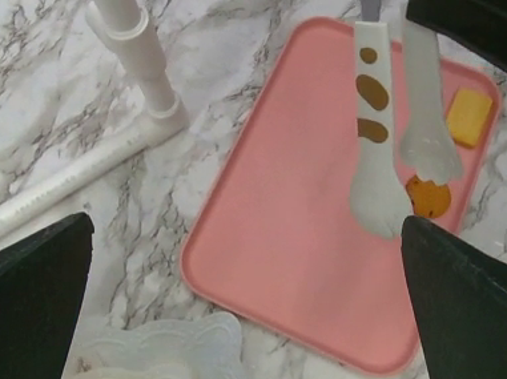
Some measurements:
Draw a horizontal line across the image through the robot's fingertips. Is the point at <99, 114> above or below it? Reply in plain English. In the image, the point at <99, 114> is above the robot's fingertips.
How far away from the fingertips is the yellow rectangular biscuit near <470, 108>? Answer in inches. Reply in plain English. Straight-line range from the fingertips to the yellow rectangular biscuit near <470, 108>: 16.3in.
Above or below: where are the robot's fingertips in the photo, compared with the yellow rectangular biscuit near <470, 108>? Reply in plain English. In the photo, the robot's fingertips are below the yellow rectangular biscuit near <470, 108>.
